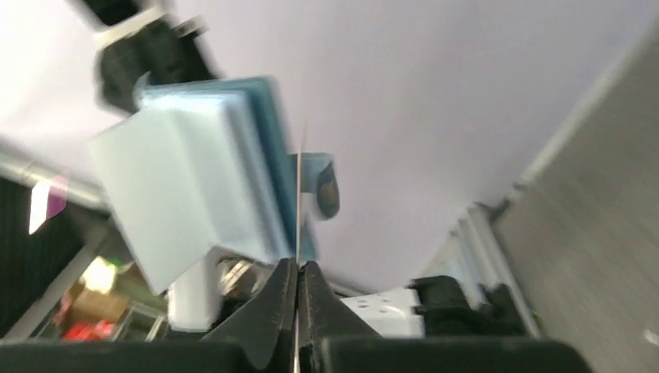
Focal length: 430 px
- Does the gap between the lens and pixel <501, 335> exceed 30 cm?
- Yes.
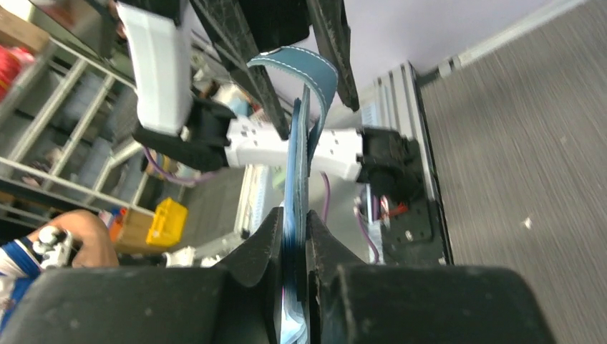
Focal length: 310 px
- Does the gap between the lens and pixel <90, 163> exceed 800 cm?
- No.
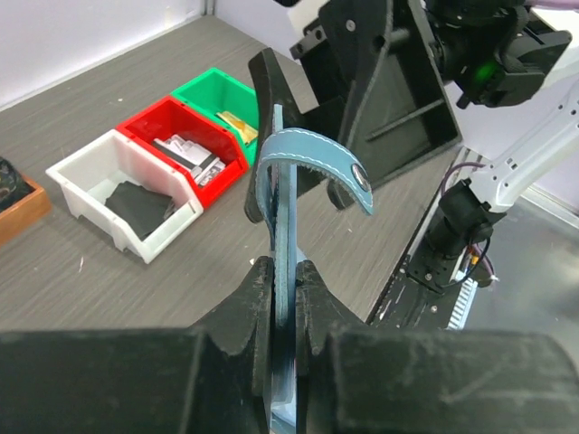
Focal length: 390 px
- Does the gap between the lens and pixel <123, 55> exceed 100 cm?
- No.
